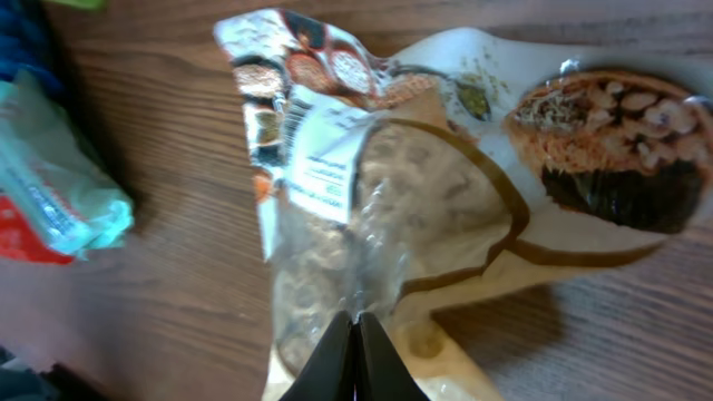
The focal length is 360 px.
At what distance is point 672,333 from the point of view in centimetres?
12.3

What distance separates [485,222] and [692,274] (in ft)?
0.274

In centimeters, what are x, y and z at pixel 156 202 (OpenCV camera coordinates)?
(-13.2, 0.2, 24.0)

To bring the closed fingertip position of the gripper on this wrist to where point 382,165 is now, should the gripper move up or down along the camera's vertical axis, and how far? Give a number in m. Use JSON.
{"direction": "up", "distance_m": 0.044}

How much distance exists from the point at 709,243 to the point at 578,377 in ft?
0.225

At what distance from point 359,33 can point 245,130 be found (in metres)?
0.078

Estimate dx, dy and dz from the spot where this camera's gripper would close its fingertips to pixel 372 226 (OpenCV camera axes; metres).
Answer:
(0.006, -0.027, 0.008)

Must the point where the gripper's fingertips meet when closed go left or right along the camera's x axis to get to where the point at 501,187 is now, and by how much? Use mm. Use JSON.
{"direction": "right", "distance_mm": 35}

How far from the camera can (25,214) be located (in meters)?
0.232

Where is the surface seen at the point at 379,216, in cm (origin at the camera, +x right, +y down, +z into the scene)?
(0.7, 0.5, 10.1)

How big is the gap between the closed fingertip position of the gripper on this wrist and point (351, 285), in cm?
1.7

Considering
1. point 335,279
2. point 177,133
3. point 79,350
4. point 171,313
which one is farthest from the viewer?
point 79,350

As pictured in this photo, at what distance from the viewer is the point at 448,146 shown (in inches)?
3.48

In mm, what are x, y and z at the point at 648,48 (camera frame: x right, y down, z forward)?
(85, -43, 103)

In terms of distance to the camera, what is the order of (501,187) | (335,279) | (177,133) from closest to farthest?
(501,187)
(335,279)
(177,133)

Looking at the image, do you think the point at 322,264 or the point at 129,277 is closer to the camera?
the point at 322,264

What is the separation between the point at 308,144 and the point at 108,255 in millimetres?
269

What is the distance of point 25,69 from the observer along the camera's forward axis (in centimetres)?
21.7

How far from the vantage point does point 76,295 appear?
1.160 ft

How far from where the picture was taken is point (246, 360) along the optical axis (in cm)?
24.8

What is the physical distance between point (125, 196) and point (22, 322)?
390mm

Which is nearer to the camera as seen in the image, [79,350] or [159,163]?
[159,163]

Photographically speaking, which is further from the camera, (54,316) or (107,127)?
(54,316)

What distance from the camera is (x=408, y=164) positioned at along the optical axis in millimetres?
94

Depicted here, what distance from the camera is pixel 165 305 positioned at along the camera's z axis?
0.278 m

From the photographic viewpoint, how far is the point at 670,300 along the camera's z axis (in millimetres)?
120

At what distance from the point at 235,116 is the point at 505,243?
0.147 meters
